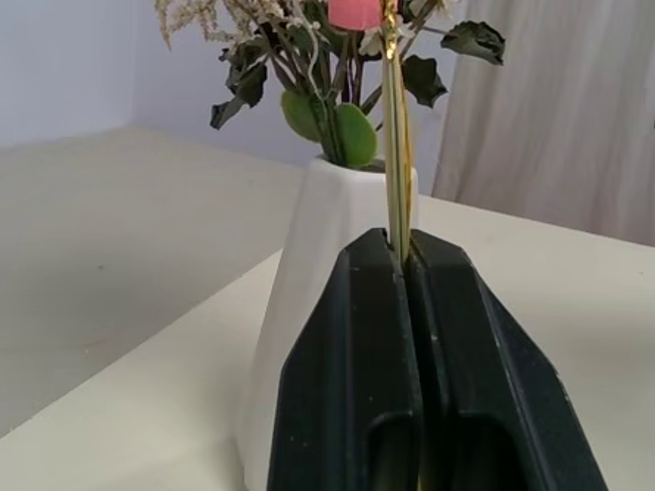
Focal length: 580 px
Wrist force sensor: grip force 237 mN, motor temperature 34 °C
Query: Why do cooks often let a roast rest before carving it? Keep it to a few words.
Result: So it keeps its juices
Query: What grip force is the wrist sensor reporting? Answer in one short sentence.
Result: The grip force is 237 mN.
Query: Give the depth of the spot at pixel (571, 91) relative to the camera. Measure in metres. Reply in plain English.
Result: The distance from the camera to the spot at pixel (571, 91) is 1.286 metres.
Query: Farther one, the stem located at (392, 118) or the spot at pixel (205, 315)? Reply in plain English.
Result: Of the stem located at (392, 118) and the spot at pixel (205, 315), the one farther from the camera is the spot at pixel (205, 315).
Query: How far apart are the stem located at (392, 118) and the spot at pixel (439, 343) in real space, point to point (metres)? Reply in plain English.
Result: Going straight from the stem located at (392, 118) to the spot at pixel (439, 343) covers 0.033 metres.
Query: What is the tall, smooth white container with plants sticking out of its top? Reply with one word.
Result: Vase
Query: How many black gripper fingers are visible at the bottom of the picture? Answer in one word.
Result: Two
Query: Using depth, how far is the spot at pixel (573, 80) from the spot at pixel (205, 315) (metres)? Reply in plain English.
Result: Between the spot at pixel (573, 80) and the spot at pixel (205, 315), the distance is 1.173 metres.
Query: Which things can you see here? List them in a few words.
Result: Vase, flowers, leaves, stems, gripper, curtain, pale surface
